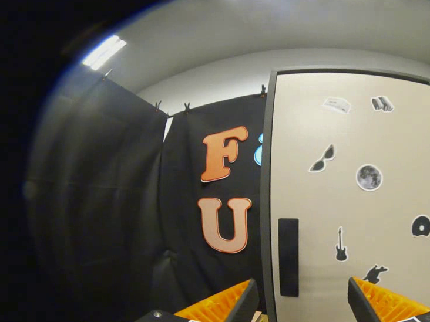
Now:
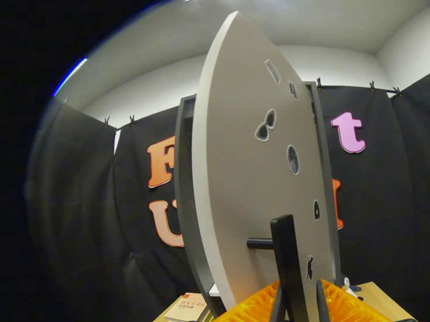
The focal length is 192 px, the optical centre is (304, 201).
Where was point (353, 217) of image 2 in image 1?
out of view
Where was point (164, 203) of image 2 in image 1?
[217, 202]
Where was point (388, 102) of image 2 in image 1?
out of view
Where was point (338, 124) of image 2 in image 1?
hidden
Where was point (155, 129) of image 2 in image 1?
[214, 120]
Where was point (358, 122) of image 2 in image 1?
out of view
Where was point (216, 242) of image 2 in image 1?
moved
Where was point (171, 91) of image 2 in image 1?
[232, 82]
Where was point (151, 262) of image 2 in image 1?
[189, 265]
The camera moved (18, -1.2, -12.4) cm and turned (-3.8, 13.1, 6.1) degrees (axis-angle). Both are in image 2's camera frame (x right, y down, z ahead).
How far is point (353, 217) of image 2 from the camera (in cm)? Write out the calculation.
Match in image 1: out of view, so can't triangulate
Depth ≈ 103.5 cm
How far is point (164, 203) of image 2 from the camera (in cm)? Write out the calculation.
Match in image 1: (217, 202)
Lens distortion: too large to triangulate
Depth ≈ 88.1 cm
